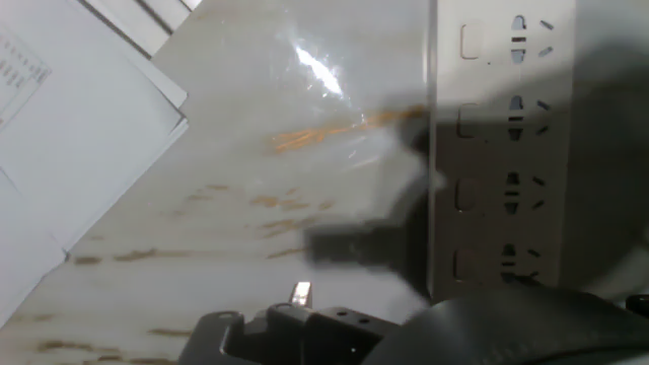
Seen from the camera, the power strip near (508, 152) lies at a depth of 259 mm.
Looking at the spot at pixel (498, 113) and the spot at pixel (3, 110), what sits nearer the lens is the spot at pixel (498, 113).
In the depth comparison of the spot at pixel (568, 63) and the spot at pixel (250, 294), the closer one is the spot at pixel (568, 63).
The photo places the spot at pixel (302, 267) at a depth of 309 mm.
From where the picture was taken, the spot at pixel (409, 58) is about 281 mm away.
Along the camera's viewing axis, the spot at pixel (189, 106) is 294 mm out.
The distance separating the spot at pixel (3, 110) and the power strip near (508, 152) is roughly 317 mm.
